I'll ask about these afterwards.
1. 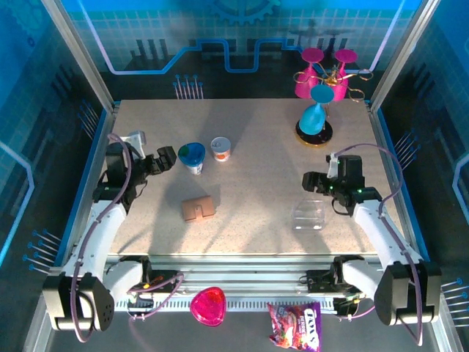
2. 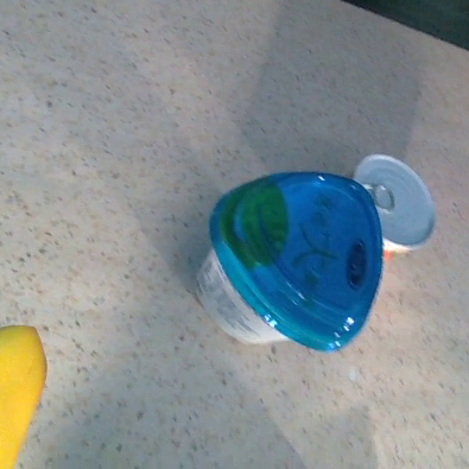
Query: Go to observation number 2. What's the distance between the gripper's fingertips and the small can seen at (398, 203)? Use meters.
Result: 0.27
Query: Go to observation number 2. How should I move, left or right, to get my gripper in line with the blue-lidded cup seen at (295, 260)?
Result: right
